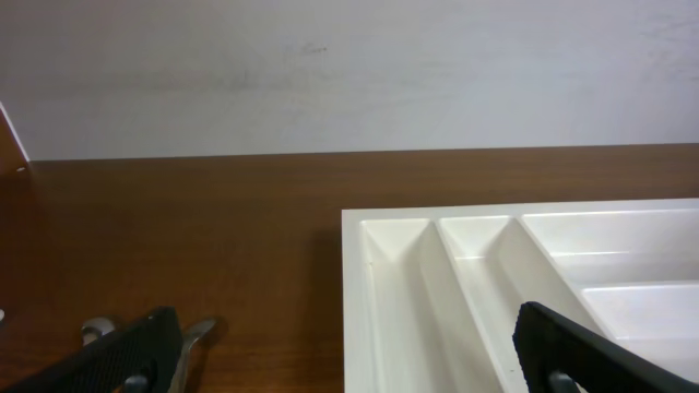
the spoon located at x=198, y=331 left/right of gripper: Left
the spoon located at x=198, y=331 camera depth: 0.291 meters
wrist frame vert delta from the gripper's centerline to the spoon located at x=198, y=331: 0.155 meters down
